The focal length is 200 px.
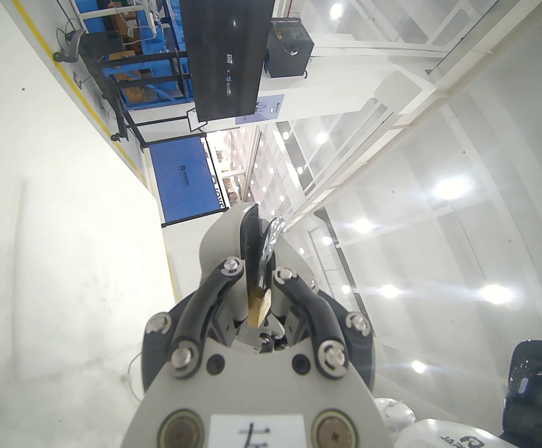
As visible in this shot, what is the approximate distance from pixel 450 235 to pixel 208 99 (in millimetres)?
4222

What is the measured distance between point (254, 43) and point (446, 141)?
11.320ft

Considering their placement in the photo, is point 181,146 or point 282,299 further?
point 181,146

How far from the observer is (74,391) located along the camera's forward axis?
19.5cm

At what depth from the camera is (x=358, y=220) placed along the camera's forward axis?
5.278 metres

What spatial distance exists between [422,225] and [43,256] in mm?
4801

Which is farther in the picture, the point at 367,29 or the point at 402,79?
the point at 367,29

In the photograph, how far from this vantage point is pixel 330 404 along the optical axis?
6.0 cm

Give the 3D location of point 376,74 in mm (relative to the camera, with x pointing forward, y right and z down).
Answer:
(2573, 1508, -1984)

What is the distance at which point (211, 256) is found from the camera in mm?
133

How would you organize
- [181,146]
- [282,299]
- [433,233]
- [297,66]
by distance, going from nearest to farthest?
[282,299] < [297,66] < [181,146] < [433,233]

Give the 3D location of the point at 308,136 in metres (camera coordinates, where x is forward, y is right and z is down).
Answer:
(5.648, 1.288, -2.445)

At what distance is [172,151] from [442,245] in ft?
15.199

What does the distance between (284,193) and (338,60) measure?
488.1 centimetres

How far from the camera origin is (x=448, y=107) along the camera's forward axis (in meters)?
2.922

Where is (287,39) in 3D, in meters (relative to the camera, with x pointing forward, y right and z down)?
(1.945, 0.243, -1.857)

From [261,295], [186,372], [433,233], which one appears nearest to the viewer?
[186,372]

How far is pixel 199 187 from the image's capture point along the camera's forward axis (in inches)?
99.38

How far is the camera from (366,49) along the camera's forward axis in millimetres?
2587

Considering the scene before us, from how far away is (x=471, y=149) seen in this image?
2.771 metres

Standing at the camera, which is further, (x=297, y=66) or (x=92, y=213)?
(x=297, y=66)

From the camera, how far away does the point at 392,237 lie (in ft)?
14.501

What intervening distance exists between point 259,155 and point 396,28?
4.940 m
